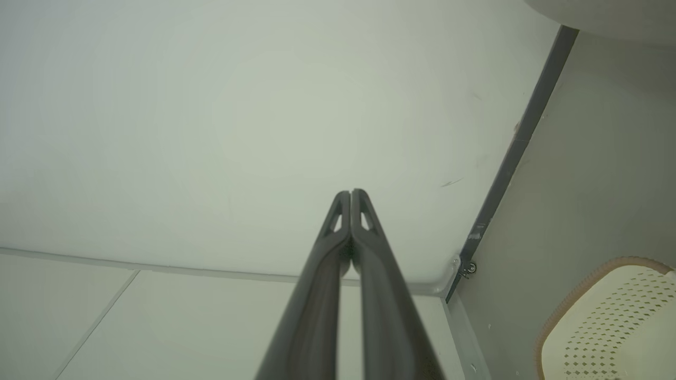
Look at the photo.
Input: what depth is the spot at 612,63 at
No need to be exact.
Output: About 49cm
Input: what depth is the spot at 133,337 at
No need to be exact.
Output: About 78cm
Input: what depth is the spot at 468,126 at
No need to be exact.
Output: About 71cm
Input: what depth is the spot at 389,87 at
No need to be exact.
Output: About 66cm
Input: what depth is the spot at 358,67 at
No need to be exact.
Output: About 63cm
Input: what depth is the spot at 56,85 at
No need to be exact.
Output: About 64cm
